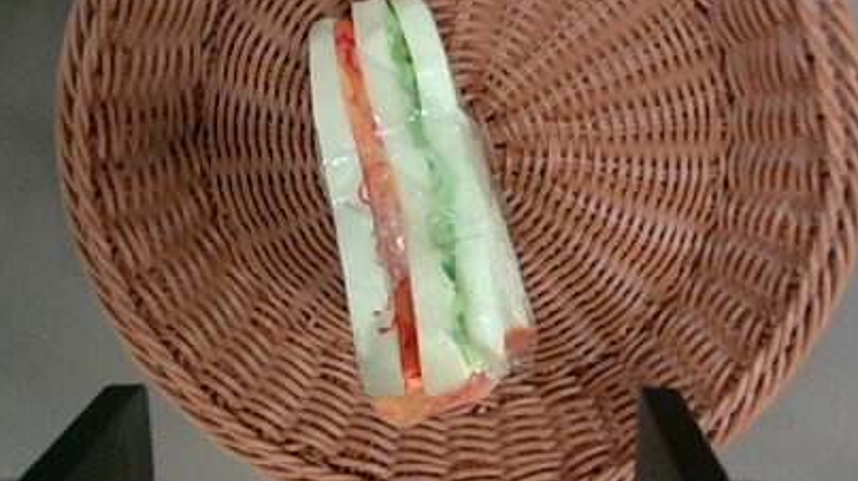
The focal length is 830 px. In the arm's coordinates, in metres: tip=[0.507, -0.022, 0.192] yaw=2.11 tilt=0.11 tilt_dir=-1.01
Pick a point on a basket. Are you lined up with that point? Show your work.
Basket: pixel (712, 39)
Where the gripper would land: (449, 263)
Error right in the picture ≈ 0.090 m
Error up in the picture ≈ 0.061 m
Picture right, in the arm's axes = (cos(yaw), sin(yaw)) = (cos(2.11), sin(2.11)) = (-0.513, 0.858)
Picture up, in the arm's axes = (-sin(yaw), cos(yaw)) = (-0.858, -0.513)
Move = error right * picture right + error up * picture up = 0.090 * (-0.513, 0.858) + 0.061 * (-0.858, -0.513) = (-0.099, 0.046) m
New position = tip + move = (0.507, -0.022) + (-0.099, 0.046) = (0.408, 0.024) m
Distance to move = sqrt((-0.099)^2 + 0.046^2) = 0.109 m
Lined up (within 0.02 m)? 0.109 >= 0.02, so no
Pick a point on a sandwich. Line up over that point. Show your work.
Sandwich: pixel (414, 220)
Where the gripper would land: (449, 263)
Error right in the picture ≈ -0.013 m
Error up in the picture ≈ 0.010 m
Picture right, in the arm's axes = (cos(yaw), sin(yaw)) = (cos(2.11), sin(2.11)) = (-0.513, 0.858)
Picture up, in the arm's axes = (-sin(yaw), cos(yaw)) = (-0.858, -0.513)
Move = error right * picture right + error up * picture up = -0.013 * (-0.513, 0.858) + 0.010 * (-0.858, -0.513) = (-0.002, -0.016) m
New position = tip + move = (0.507, -0.022) + (-0.002, -0.016) = (0.505, -0.038) m
Distance to move = sqrt((-0.002)^2 + (-0.016)^2) = 0.016 m
Lined up already (within 0.02 m)? 0.016 < 0.02, so yes
